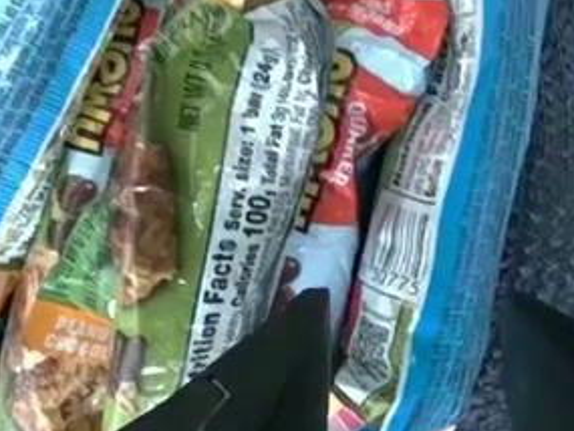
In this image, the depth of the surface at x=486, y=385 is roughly 6 in.
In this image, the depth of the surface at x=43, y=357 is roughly 6 in.
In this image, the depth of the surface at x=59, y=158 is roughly 5 in.
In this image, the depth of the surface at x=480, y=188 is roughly 5 in.
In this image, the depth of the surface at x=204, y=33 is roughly 4 in.
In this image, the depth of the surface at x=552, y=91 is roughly 5 in.
